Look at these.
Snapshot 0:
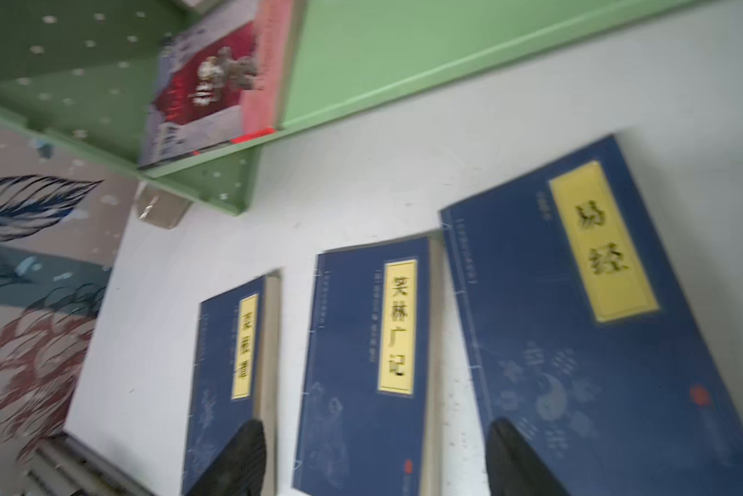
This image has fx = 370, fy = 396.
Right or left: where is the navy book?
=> right
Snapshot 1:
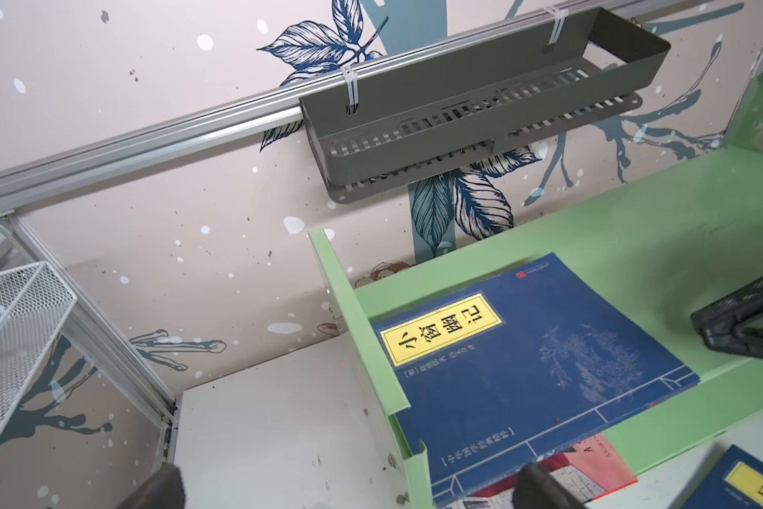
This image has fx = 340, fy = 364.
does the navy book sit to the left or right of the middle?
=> right
